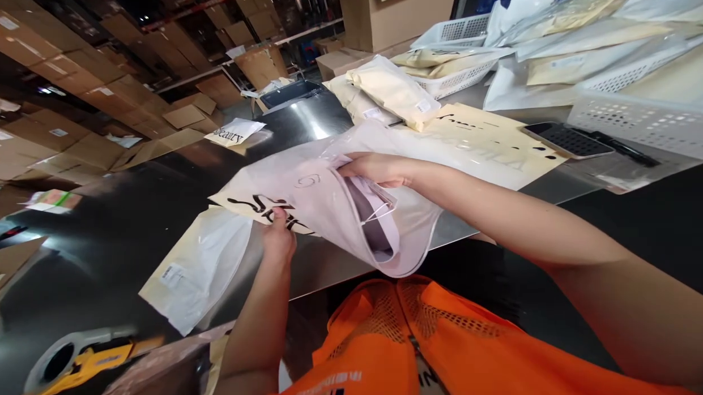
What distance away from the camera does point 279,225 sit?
27.6 cm

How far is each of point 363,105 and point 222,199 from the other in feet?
2.01

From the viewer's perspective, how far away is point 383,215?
0.23 metres

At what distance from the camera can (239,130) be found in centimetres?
81.8

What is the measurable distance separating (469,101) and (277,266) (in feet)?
3.24

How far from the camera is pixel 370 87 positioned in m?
0.52

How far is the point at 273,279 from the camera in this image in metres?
0.28

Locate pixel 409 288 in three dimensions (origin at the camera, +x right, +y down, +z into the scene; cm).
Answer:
(11.8, 24.7, 39.3)

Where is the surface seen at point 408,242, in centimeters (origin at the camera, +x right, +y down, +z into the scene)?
(8.2, 8.6, 27.5)

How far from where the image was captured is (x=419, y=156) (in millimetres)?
479

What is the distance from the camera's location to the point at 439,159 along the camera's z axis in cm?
45.8

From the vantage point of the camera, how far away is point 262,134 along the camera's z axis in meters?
0.87

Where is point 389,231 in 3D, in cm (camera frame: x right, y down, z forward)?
(4.4, 5.4, 22.4)

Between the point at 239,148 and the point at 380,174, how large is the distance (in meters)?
0.93

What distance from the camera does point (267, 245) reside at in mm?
276
